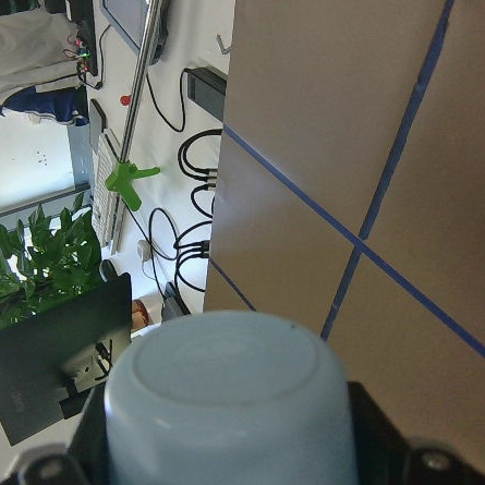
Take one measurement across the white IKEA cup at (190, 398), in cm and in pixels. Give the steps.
Actual span ≈ 5.7 cm
Edges: (105, 398), (348, 398)
Span in pixels = 348 - 105 = 243 px
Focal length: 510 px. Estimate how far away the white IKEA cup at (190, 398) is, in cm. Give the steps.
Depth = focal length × actual span / span in pixels = 510 × 5.7 / 243 = 12.0 cm
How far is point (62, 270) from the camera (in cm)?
297.2
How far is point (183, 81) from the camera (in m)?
0.829
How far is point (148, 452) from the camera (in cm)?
10.9
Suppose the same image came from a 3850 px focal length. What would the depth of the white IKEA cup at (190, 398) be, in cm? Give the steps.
Depth = focal length × actual span / span in pixels = 3850 × 5.7 / 243 = 90.3 cm
